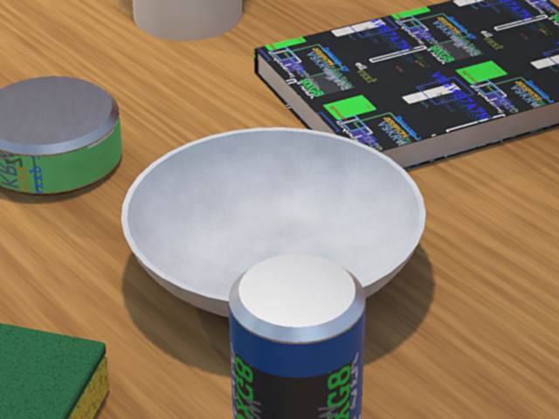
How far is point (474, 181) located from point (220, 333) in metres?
0.198

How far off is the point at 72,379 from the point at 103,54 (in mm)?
357

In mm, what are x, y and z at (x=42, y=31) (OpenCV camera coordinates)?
(-163, -122, 1016)

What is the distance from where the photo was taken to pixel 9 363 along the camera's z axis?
694mm

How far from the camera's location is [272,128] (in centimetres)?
84.1

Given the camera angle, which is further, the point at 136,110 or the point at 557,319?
the point at 136,110

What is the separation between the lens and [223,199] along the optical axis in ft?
2.732

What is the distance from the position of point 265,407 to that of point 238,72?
43.0cm

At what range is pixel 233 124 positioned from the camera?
918mm

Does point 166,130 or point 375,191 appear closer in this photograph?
point 375,191

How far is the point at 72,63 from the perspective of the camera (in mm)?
981

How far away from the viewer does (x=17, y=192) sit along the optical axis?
2.820 feet

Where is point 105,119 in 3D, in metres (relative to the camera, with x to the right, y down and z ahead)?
(-0.101, -0.053, 0.858)

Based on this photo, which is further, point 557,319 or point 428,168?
point 428,168

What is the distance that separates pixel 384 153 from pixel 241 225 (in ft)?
0.330

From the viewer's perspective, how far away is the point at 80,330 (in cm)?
75.8

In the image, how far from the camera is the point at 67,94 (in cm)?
88.1

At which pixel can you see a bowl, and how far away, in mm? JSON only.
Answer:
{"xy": [270, 210], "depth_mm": 834}
